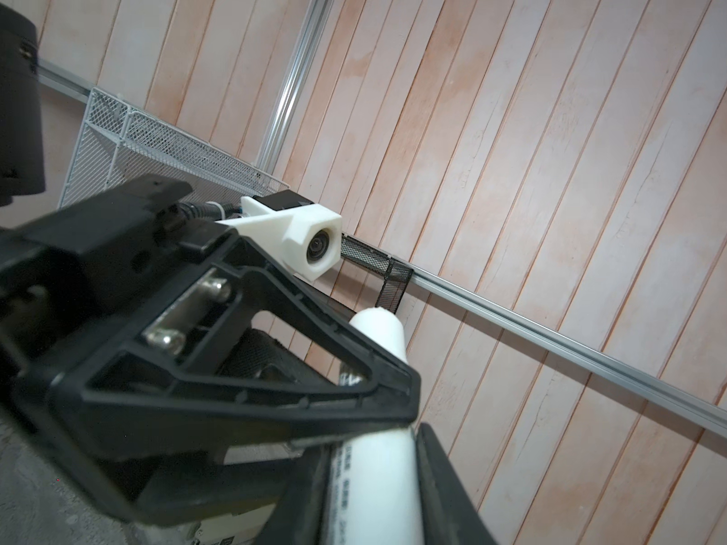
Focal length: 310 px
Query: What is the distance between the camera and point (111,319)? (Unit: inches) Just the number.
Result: 2.9
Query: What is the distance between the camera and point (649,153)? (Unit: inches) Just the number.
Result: 18.7
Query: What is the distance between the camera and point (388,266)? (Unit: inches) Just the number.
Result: 18.6
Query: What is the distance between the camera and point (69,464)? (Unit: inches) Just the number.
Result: 2.9
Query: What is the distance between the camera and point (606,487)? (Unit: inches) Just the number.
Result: 18.2
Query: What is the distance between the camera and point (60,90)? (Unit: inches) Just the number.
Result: 17.4
